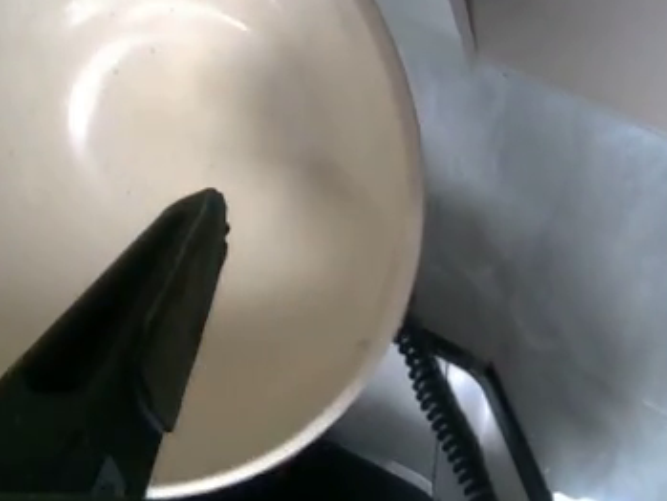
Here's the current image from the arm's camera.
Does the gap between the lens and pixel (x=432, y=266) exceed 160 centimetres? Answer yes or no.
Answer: no
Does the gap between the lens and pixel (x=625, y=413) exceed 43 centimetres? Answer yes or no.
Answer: yes
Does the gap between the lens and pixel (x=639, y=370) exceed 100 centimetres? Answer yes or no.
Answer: no
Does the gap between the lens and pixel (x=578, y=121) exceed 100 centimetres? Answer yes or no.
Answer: no
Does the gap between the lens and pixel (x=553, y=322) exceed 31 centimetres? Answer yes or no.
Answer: yes
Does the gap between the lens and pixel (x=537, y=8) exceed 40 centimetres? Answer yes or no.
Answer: yes
